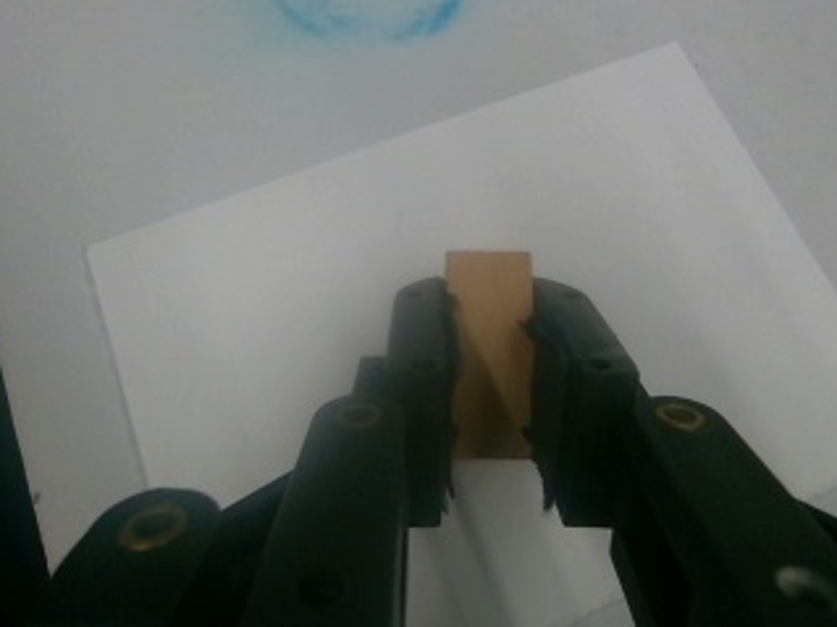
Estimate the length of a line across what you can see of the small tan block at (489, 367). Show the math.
Physical size ≈ 3.4 cm
Edges: (489, 253), (489, 457)
Size in the image = 457 − 253 = 204 px
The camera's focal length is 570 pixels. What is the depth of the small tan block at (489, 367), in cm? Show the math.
Depth = focal length × physical size ÷ size in the image = 570 × 3.4 ÷ 204 = 9.5 cm
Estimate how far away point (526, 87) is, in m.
0.14
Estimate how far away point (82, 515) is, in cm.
10.7
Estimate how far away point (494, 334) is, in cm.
9.5
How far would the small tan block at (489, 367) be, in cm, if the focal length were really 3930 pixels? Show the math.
Depth = focal length × physical size ÷ size in the image = 3930 × 3.4 ÷ 204 = 65.5 cm
